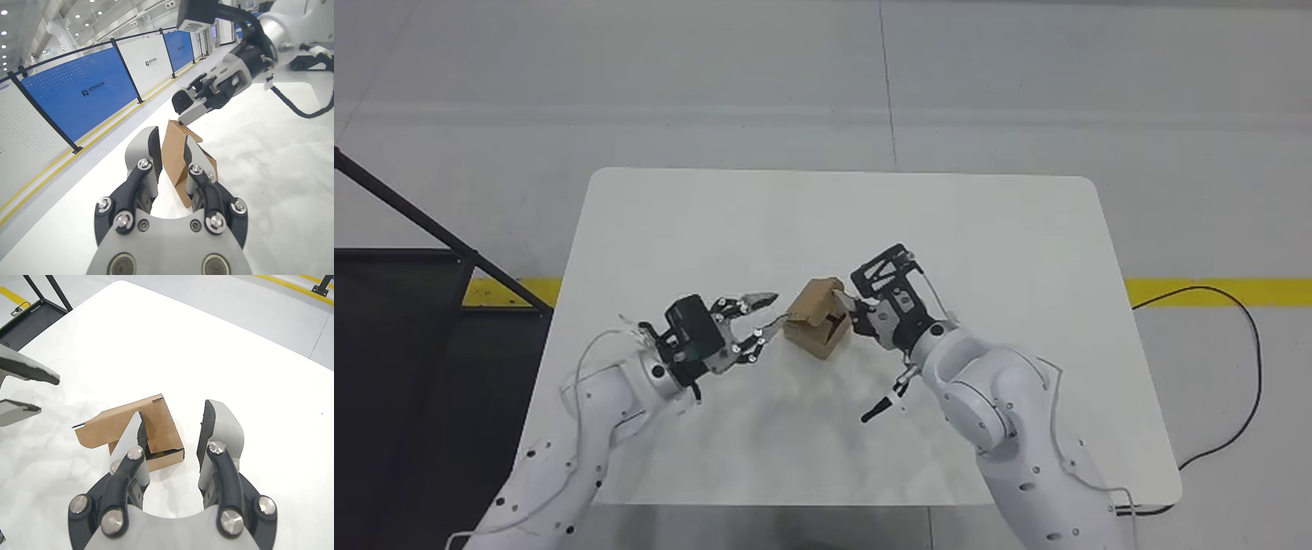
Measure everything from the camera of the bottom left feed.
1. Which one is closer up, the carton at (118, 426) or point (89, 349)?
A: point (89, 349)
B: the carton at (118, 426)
B
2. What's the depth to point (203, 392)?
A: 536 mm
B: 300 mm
B
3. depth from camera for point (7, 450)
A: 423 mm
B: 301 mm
B
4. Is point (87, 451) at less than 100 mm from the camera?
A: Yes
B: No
B
